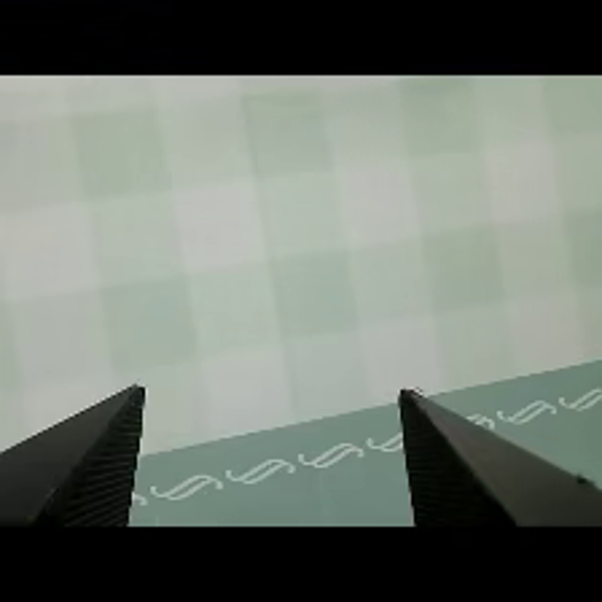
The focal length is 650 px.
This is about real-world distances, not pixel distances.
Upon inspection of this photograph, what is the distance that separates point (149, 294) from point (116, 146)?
0.07m

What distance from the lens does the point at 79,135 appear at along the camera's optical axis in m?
0.29

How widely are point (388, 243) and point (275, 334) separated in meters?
0.07

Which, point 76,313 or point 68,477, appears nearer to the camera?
point 68,477

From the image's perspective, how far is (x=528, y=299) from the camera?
0.33 meters

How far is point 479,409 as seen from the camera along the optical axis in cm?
32.4

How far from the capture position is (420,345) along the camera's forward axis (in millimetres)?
319

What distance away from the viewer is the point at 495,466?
0.09 meters

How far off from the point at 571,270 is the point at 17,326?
0.897 ft

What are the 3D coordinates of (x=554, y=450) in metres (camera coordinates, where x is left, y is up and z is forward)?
(-0.141, -0.071, 0.332)

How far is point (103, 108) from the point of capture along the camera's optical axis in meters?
0.29

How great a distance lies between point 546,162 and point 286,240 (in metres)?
0.14

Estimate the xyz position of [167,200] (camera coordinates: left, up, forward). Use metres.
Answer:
(0.052, 0.051, 0.296)

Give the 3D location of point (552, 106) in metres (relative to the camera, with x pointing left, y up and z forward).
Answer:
(-0.142, 0.107, 0.336)

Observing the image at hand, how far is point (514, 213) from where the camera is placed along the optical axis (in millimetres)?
331

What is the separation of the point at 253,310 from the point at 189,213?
54 millimetres

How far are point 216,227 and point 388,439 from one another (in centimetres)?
13.2

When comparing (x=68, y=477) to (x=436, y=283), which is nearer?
(x=68, y=477)

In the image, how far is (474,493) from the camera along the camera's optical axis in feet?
0.28

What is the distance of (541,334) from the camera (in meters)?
0.33

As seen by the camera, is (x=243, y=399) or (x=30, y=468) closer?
(x=30, y=468)
